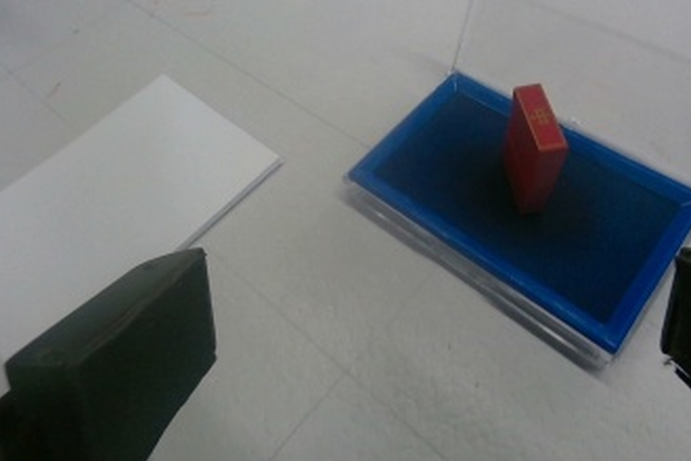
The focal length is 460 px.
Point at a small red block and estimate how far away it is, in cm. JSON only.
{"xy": [535, 145], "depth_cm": 15.9}
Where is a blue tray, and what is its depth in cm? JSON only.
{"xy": [639, 290], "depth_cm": 17.3}
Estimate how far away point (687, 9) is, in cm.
27.1
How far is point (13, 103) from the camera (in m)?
0.281
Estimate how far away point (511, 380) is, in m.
0.176
